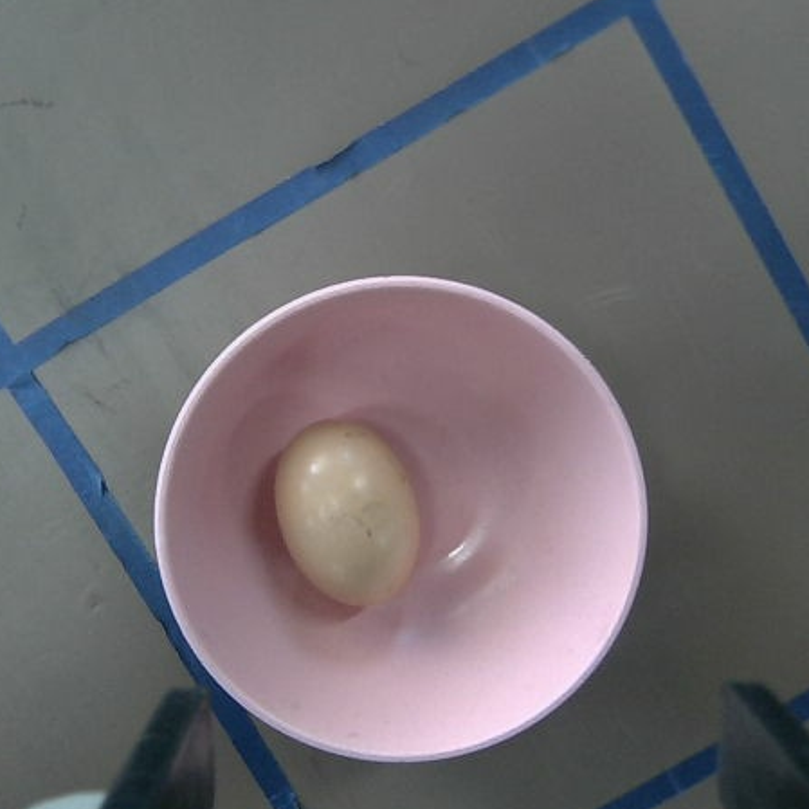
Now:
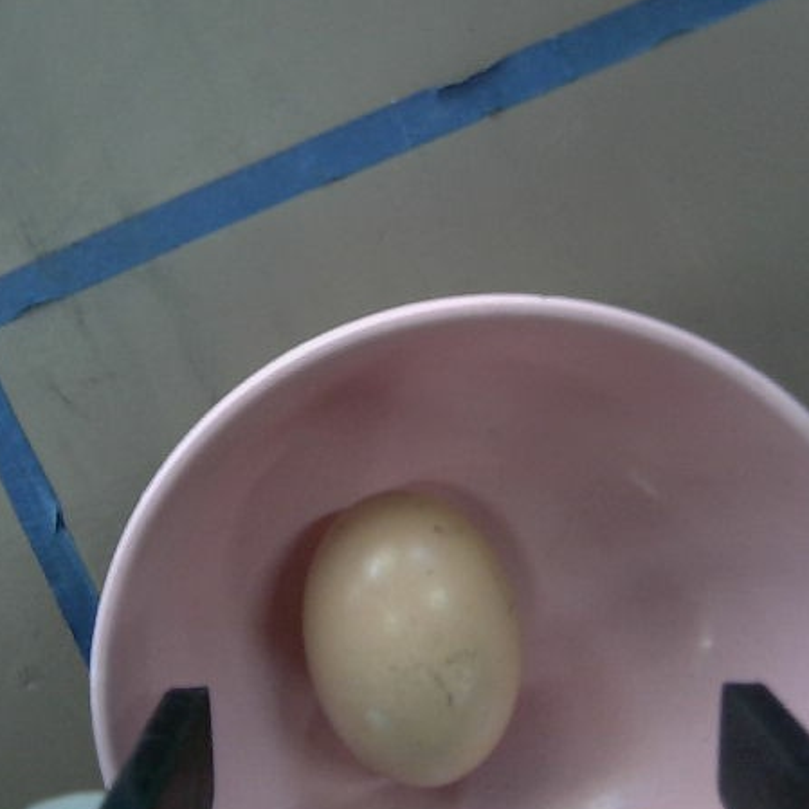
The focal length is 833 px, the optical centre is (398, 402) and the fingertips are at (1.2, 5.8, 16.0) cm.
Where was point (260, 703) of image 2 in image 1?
[259, 581]
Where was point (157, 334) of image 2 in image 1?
[155, 349]
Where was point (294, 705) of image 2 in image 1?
[282, 578]
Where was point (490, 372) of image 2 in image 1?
[371, 333]
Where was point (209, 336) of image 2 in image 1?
[190, 345]
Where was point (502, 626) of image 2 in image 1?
[400, 490]
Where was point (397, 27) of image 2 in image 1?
[283, 132]
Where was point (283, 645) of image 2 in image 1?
[268, 538]
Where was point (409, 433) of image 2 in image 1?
[327, 384]
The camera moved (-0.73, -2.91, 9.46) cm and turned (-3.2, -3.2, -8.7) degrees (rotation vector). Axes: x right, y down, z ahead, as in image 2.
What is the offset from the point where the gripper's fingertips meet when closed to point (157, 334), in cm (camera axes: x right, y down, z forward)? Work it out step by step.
In image 1: (155, 349)
Lens distortion: small
Corrected for the turn = (155, 349) rotated by (3.2, 3.2, 8.7) degrees = (217, 271)
Shift in y = 271 - 334 = -63 px
Pixels from centre = 271 - 402 = -131 px
Depth = (focal length * move down - pixels from centre * move ahead) / shift = (833 * (-2.91) - (-131) * 9.46) / (-63) = (-2424.03 - (-1239.26)) / (-63) = -1184.77 / (-63) = 18.8 cm
Right of the camera = (x - centre x) * depth / focal length = (157 - 398) * 18.8 / 833 = -5.4 cm
Down from the camera = (y - centre y) * depth / focal length = (334 - 402) * 18.8 / 833 = -1.5 cm
Offset = (right, down, depth) - fingertips = (-5.4, -1.5, 18.8) - (1.2, 5.8, 16.0) = (-6.6, -7.3, 2.8) cm
Between the fingers? no
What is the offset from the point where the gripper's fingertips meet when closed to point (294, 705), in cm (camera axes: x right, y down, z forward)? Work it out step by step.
In image 1: (282, 578)
Lens distortion: small
Corrected for the turn = (282, 578) rotated by (3.2, 3.2, 8.7) degrees = (309, 513)
Shift in y = 513 - 705 = -192 px
Pixels from centre = 513 - 402 = 111 px
Depth = (focal length * move down - pixels from centre * move ahead) / shift = (833 * (-2.91) - 111 * 9.46) / (-192) = (-2424.03 - 1050.06) / (-192) = -3474.09 / (-192) = 18.1 cm
Right of the camera = (x - centre x) * depth / focal length = (294 - 398) * 18.1 / 833 = -2.3 cm
Down from the camera = (y - centre y) * depth / focal length = (705 - 402) * 18.1 / 833 = 6.6 cm
Offset = (right, down, depth) - fingertips = (-2.3, 6.6, 18.1) - (1.2, 5.8, 16.0) = (-3.5, 0.8, 2.1) cm
Between the fingers? no
